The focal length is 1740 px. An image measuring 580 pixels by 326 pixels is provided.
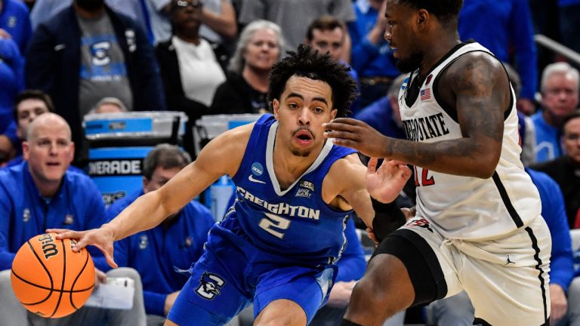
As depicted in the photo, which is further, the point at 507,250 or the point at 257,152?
the point at 257,152

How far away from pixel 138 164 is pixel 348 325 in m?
6.56

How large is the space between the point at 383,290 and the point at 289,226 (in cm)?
181

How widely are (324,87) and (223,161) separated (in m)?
0.65

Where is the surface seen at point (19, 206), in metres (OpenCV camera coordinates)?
(-1.86, 0.30, 11.98)

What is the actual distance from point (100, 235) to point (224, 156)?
96cm

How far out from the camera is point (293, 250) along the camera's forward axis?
9125 mm

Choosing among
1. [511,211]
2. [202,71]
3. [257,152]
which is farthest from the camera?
[202,71]

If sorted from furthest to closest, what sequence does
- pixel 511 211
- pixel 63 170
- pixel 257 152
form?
pixel 63 170, pixel 257 152, pixel 511 211

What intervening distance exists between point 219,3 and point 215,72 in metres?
1.76

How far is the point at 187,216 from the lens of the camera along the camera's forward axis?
40.9 feet

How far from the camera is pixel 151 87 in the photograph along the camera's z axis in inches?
589

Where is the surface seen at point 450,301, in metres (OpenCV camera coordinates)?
(1.09, 0.94, 11.87)

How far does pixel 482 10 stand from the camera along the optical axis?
1677cm

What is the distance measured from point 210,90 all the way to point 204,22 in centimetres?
165

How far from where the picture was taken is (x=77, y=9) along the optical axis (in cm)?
1475

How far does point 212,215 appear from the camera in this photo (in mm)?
13359

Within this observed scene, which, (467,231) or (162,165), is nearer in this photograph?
(467,231)

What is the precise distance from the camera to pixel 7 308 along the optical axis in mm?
10695

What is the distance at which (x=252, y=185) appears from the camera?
902 centimetres

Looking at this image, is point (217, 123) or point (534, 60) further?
point (534, 60)

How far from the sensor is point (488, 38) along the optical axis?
55.2 ft

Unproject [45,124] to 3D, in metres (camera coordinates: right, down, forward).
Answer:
(-1.74, -0.28, 12.44)
